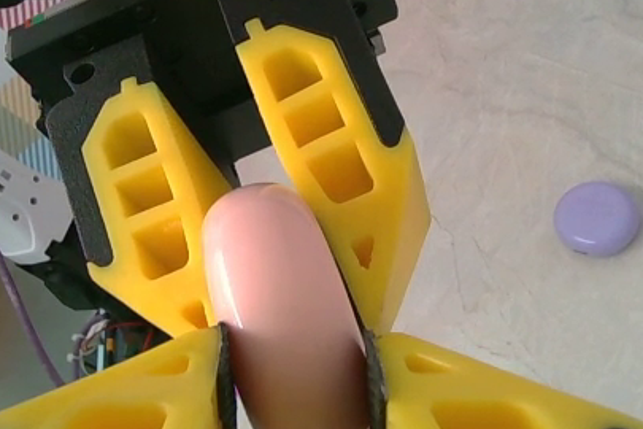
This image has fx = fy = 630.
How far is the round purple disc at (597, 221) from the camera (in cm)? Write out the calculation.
Physical size ~ 4.7 cm
Opposite edges: (597, 181), (597, 255)
Apparent size = 255 - 181 = 74 px
Distance from the camera = focal length * physical size / apparent size = 630 * 4.7 / 74 = 40.0 cm
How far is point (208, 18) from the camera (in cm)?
14.8
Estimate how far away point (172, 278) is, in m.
0.118
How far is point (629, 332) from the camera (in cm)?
35.2
